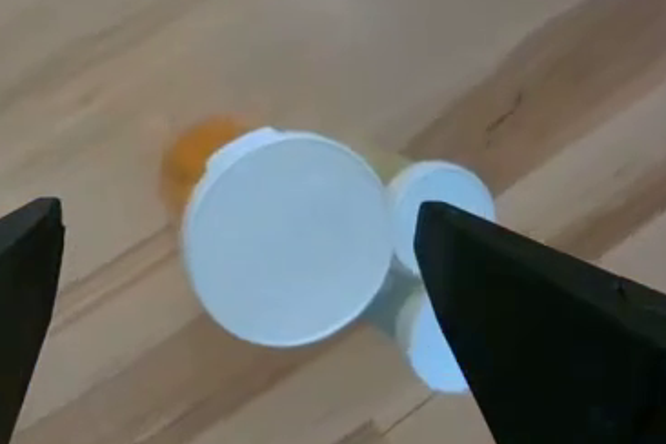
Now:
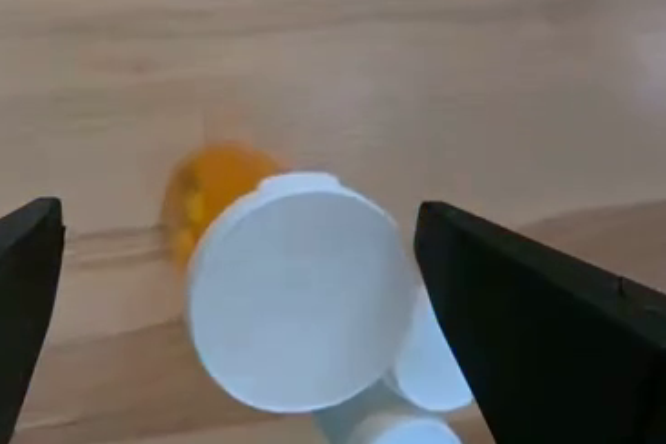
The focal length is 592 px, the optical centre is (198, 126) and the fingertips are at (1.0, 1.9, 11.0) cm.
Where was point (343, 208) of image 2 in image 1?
[294, 148]
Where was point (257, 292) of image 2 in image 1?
[249, 250]
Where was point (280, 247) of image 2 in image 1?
[255, 203]
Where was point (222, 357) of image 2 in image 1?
[234, 313]
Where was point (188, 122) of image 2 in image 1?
[153, 125]
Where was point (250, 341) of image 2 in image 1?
[253, 291]
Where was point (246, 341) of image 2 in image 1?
[250, 292]
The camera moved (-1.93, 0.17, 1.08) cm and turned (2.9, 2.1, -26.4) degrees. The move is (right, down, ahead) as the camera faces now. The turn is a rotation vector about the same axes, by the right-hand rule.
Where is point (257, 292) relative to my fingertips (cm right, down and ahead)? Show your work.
In image 1: (249, 250)
Lens distortion: small
With the camera's turn undone = (249, 250) rotated by (-2.9, -2.1, 26.4) degrees = (161, 285)
Disparity in x = 161 − 257 = -96 px
Pixels from centre = 161 − 198 = -37 px
Depth = (focal length × move right − pixels from centre × move ahead) / disparity = (592 × (-1.93) − (-37) × 1.08) / (-96) = (-1142.56 − (-39.96)) / (-96) = -1102.6 / (-96) = 11.5 cm
Right of the camera = (x − centre x) × depth / focal length = (257 − 198) × 11.5 / 592 = 1.1 cm
Down from the camera = (y − centre y) × depth / focal length = (292 − 126) × 11.5 / 592 = 3.2 cm
Offset = (right, down, depth) − fingertips = (1.1, 3.2, 11.5) − (1.0, 1.9, 11.0) = (0.1, 1.3, 0.5) cm
Would closing now pinch that exact spot? maybe
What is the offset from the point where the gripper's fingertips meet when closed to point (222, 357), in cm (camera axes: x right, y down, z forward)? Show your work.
In image 1: (234, 313)
Lens distortion: small
With the camera's turn undone = (234, 313) rotated by (-2.9, -2.1, 26.4) degrees = (118, 337)
Disparity in x = 118 − 222 = -104 px
Pixels from centre = 118 − 198 = -80 px
Depth = (focal length × move right − pixels from centre × move ahead) / disparity = (592 × (-1.93) − (-80) × 1.08) / (-104) = (-1142.56 − (-86.4)) / (-104) = -1056.16 / (-104) = 10.2 cm
Right of the camera = (x − centre x) × depth / focal length = (222 − 198) × 10.2 / 592 = 0.4 cm
Down from the camera = (y − centre y) × depth / focal length = (357 − 126) × 10.2 / 592 = 4.0 cm
Offset = (right, down, depth) − fingertips = (0.4, 4.0, 10.2) − (1.0, 1.9, 11.0) = (-0.6, 2.1, -0.8) cm
Would closing now pinch that exact spot? maybe
